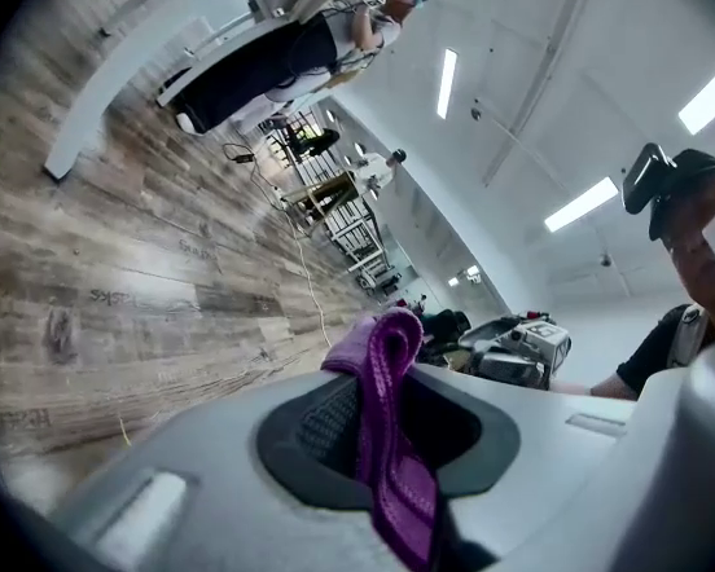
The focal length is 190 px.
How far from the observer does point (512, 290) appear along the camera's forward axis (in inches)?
115.26

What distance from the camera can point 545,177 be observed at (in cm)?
181.9

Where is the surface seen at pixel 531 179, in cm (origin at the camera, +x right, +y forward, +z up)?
(266.3, 206.9, 162.9)

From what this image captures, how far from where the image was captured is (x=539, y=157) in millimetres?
1731

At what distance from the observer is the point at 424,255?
4.634m

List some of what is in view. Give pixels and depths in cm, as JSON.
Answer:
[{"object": "cloth", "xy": [387, 416], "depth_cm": 8.5}]

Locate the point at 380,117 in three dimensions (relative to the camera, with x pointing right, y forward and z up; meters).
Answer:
(0.473, 3.874, 4.224)

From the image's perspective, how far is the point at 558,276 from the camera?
2423 mm

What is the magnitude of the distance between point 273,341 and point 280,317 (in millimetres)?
145

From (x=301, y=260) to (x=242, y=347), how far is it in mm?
994

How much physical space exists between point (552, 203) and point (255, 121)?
155.12 inches

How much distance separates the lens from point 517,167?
2.197m

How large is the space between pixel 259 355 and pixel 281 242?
883mm

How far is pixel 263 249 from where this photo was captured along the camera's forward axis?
989mm

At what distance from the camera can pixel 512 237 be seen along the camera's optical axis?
3.011m

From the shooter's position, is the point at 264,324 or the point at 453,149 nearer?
the point at 264,324

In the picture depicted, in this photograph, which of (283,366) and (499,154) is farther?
(499,154)
